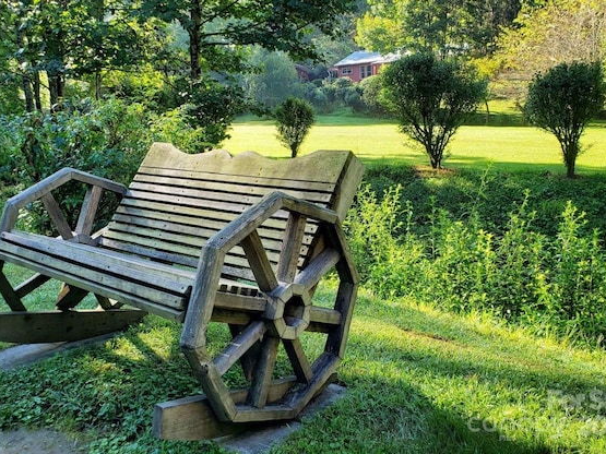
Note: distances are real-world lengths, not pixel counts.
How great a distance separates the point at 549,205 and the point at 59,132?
25.5 ft

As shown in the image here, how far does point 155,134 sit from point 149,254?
4017 mm

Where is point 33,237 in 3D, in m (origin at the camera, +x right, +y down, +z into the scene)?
(-1.52, 0.06, 3.14)

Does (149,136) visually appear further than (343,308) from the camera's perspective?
Yes

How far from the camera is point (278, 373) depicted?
3121 millimetres

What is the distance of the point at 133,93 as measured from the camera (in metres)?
11.3

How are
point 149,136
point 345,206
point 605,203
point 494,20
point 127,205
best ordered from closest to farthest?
point 345,206, point 127,205, point 149,136, point 605,203, point 494,20

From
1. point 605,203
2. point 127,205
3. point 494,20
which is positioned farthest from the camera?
point 494,20

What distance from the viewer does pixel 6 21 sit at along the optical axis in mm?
9593

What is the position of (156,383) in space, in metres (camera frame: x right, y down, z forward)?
(-0.78, 0.83, 2.95)

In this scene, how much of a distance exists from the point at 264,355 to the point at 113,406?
0.90 m

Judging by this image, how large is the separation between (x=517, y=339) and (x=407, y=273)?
172cm

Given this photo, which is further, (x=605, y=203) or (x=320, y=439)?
(x=605, y=203)

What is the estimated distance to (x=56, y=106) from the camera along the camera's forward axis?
778cm

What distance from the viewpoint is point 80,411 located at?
271cm

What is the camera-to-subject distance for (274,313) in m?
2.35

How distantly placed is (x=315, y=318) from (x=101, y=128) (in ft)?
16.6

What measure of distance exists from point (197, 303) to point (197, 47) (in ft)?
33.7

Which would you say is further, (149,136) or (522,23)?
(522,23)

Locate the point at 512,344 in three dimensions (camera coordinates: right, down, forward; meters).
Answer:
(1.58, 0.88, 4.15)

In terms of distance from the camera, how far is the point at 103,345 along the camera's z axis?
3547 mm

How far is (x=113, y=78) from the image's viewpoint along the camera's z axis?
13311mm

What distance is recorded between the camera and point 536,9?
2464 centimetres
